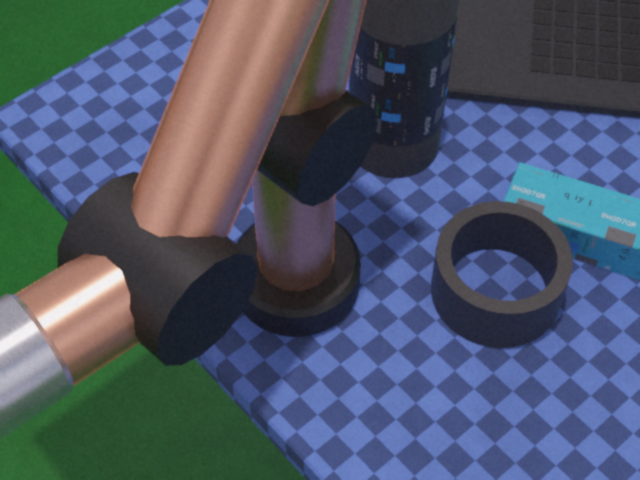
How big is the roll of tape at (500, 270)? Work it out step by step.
Physical size ~ 10.8 cm
Endpoints: (482, 345), (517, 203)
Apparent size = sqrt((517 - 482)**2 + (345 - 203)**2) = 146 px
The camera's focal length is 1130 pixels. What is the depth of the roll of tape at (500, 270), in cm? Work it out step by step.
Distance from the camera = focal length * physical size / apparent size = 1130 * 10.8 / 146 = 83.6 cm
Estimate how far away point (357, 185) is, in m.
0.91
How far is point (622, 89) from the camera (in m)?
0.95
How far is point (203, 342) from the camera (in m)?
0.60
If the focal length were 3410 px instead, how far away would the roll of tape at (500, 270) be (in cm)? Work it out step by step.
Distance from the camera = focal length * physical size / apparent size = 3410 * 10.8 / 146 = 252.2 cm
